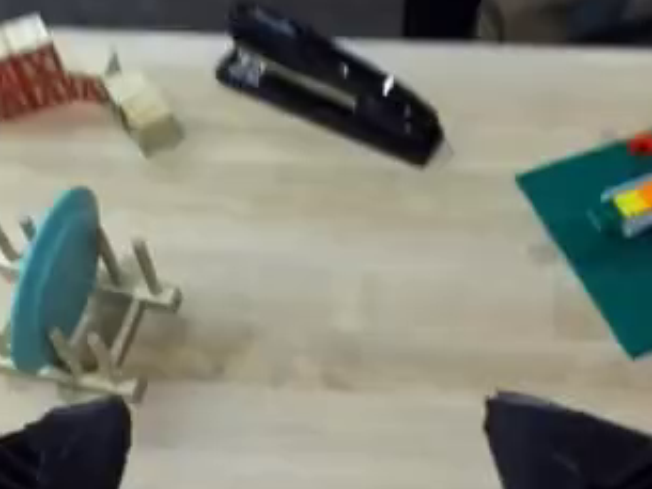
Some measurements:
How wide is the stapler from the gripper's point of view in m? Approx. 0.056 m.
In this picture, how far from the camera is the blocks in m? Approx. 0.585 m.
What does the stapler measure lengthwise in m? Approx. 0.168 m.
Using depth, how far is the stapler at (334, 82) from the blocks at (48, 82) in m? Approx. 0.215 m.
